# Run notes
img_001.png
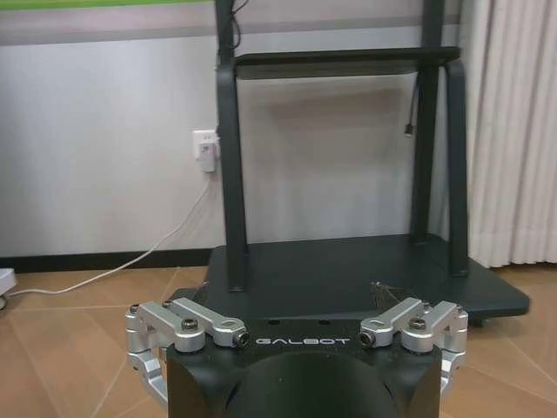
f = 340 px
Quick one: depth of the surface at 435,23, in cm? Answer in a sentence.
Looking through the camera, the surface at 435,23 is about 82.6 centimetres away.
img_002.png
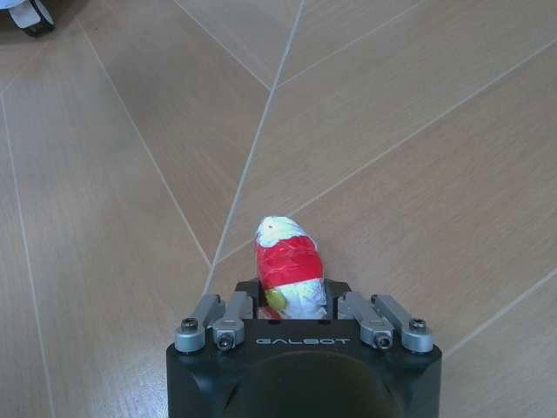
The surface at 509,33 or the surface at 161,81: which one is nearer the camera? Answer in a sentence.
Looking at the surface at 509,33 and the surface at 161,81, the camera sits closer to the surface at 509,33.
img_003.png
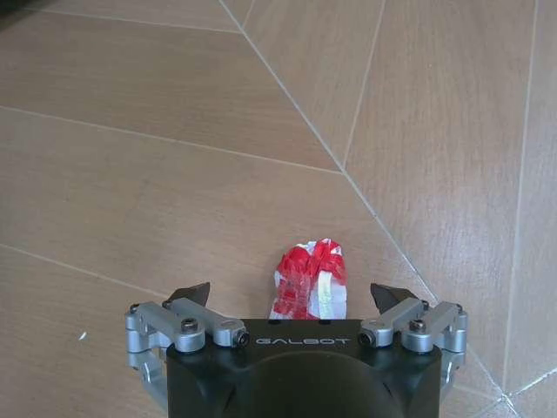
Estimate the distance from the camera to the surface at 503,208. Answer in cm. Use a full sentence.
The distance between the camera and the surface at 503,208 comes out to 26.4 centimetres.
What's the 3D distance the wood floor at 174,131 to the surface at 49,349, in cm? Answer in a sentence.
The segment joining the wood floor at 174,131 and the surface at 49,349 has a length of 21.9 centimetres.
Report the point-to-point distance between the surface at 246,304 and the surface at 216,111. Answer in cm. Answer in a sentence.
distance from the surface at 246,304 to the surface at 216,111 is roughly 18.6 centimetres
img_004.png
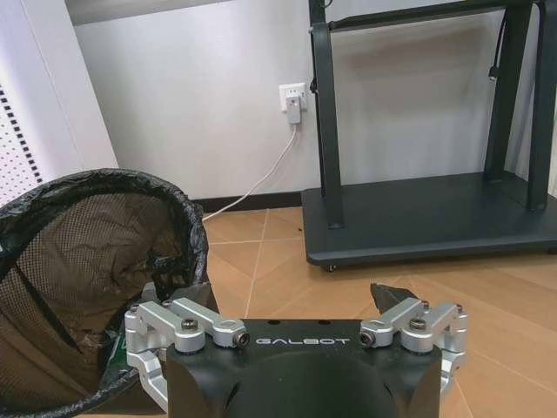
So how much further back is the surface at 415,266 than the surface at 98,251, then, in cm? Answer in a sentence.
The surface at 415,266 is farther from the camera than the surface at 98,251 by 46.7 centimetres.
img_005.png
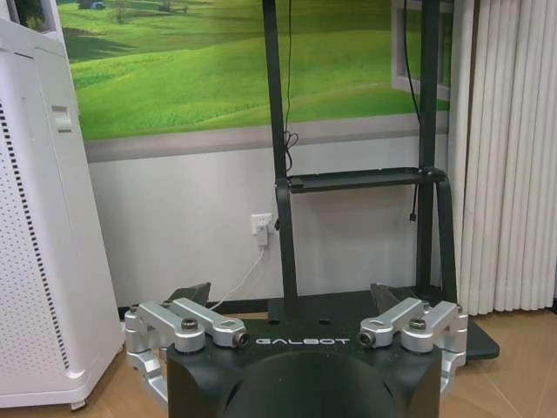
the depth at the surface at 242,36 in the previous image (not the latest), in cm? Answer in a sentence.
The surface at 242,36 in the previous image (not the latest) is at a depth of 103.9 centimetres.
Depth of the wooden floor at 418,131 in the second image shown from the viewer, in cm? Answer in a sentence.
The z-distance from the camera to the wooden floor at 418,131 in the second image shown is 27.4 centimetres.
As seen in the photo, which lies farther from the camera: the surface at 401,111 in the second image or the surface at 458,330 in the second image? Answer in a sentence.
From the camera's viewpoint, the farther of the surface at 401,111 in the second image and the surface at 458,330 in the second image is the surface at 401,111 in the second image.
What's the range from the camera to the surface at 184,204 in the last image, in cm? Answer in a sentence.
From the look of it, the surface at 184,204 in the last image is 134.8 centimetres from the camera.
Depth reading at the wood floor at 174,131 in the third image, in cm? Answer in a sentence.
The z-distance from the camera to the wood floor at 174,131 in the third image is 33.2 centimetres.
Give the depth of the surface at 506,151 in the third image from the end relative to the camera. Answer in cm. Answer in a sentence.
The distance between the camera and the surface at 506,151 in the third image from the end comes out to 27.8 centimetres.
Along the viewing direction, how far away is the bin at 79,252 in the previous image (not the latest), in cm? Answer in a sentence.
The picture puts the bin at 79,252 in the previous image (not the latest) at a depth of 39.0 centimetres.
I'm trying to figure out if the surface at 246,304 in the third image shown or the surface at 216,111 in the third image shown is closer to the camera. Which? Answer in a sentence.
In the depth comparison of the surface at 246,304 in the third image shown and the surface at 216,111 in the third image shown, the closer one is the surface at 246,304 in the third image shown.
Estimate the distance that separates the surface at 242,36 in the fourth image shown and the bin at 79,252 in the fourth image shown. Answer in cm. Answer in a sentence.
The bin at 79,252 in the fourth image shown lies at a distance from the surface at 242,36 in the fourth image shown of about 88.4 centimetres.
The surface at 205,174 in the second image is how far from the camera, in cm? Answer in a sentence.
The distance from the camera to the surface at 205,174 in the second image is 30.0 centimetres.
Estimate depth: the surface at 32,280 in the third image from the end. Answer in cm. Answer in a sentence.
The distance between the camera and the surface at 32,280 in the third image from the end comes out to 30.2 centimetres.
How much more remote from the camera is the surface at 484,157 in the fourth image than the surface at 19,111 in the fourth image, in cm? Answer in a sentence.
How much farther the surface at 484,157 in the fourth image is than the surface at 19,111 in the fourth image from the camera: 46.8 centimetres.
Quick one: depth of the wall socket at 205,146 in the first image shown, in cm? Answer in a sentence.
Looking through the camera, the wall socket at 205,146 in the first image shown is about 99.0 centimetres away.
